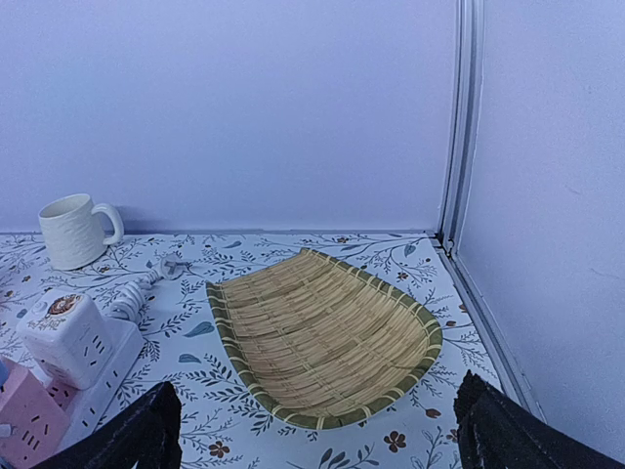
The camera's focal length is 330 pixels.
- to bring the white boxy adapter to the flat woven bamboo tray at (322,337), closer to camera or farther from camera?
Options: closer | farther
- farther
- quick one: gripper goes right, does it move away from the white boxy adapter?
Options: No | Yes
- Yes
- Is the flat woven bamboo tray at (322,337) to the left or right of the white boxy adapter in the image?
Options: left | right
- right
